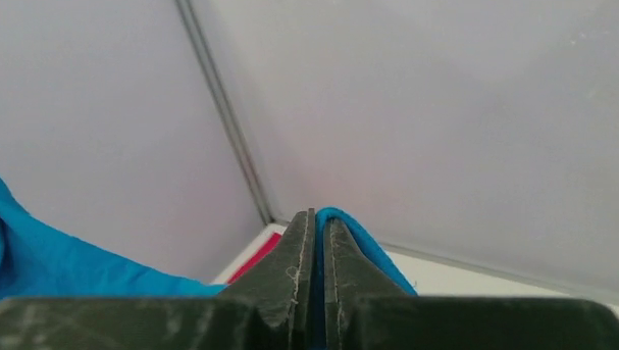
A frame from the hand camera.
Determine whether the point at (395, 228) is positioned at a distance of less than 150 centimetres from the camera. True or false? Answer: True.
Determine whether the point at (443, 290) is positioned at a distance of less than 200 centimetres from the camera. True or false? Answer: True.
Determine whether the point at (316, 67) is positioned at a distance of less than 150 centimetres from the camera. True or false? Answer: True.
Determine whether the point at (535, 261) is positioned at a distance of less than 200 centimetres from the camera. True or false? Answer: True.
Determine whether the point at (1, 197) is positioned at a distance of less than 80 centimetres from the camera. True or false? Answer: True.
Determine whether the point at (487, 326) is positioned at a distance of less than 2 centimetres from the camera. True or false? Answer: False.
